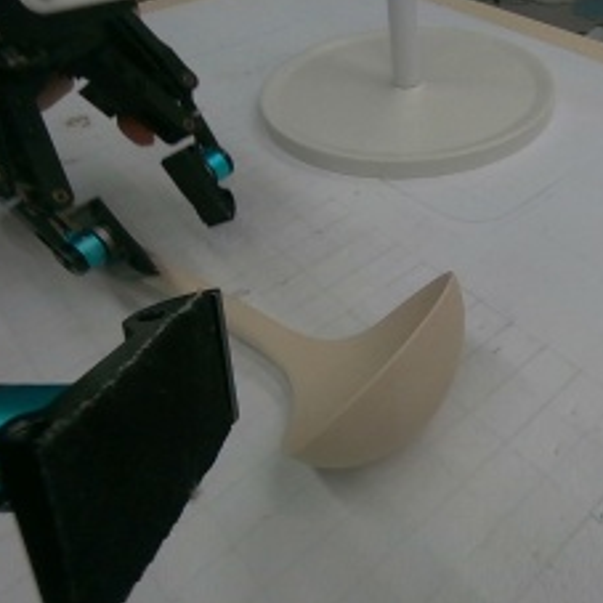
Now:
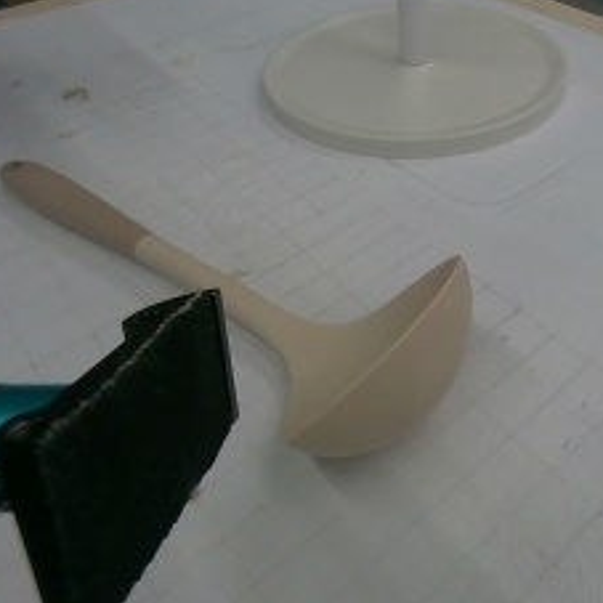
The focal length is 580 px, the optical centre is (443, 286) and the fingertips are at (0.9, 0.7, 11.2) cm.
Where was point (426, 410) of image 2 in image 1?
[423, 421]
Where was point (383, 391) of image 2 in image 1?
[383, 403]
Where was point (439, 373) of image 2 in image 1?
[435, 384]
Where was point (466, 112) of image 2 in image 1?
[457, 133]
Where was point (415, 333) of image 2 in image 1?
[412, 346]
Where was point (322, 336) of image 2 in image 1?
[323, 351]
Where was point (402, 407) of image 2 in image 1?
[400, 418]
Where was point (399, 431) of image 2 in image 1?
[398, 441]
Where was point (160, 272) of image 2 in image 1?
[163, 292]
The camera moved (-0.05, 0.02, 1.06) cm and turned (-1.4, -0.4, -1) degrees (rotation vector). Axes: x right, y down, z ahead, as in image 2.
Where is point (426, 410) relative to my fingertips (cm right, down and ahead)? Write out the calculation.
In image 1: (423, 421)
Lens distortion: small
With the camera's turn undone = (423, 421) rotated by (1.4, 0.4, 1) degrees = (425, 406)
Parallax in y = 406 - 410 = -4 px, too small to triangulate
Depth by eye ≈ 18.0 cm
Right of the camera = (x - centre x) · depth / focal length = (426 - 443) · 18.0 / 580 = -0.5 cm
Down from the camera = (y - centre y) · depth / focal length = (410 - 286) · 18.0 / 580 = 3.8 cm
From the fingertips = (right, down, depth) - fingertips = (-0.5, 3.8, 18.0) - (0.9, 0.7, 11.2) = (-1.4, 3.1, 6.8) cm
Is that point where the fingertips would close? no
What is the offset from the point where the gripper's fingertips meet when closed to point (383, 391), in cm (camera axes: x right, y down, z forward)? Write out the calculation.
In image 1: (383, 403)
Lens distortion: small
With the camera's turn undone = (383, 403) rotated by (1.4, 0.4, 1) degrees = (385, 387)
Parallax in y = 387 - 391 = -4 px, too small to triangulate
Depth by eye ≈ 16.3 cm
Right of the camera = (x - centre x) · depth / focal length = (383 - 443) · 16.3 / 580 = -1.7 cm
Down from the camera = (y - centre y) · depth / focal length = (391 - 286) · 16.3 / 580 = 3.0 cm
From the fingertips = (right, down, depth) - fingertips = (-1.7, 3.0, 16.3) - (0.9, 0.7, 11.2) = (-2.6, 2.3, 5.1) cm
Is that point where the fingertips would close? no
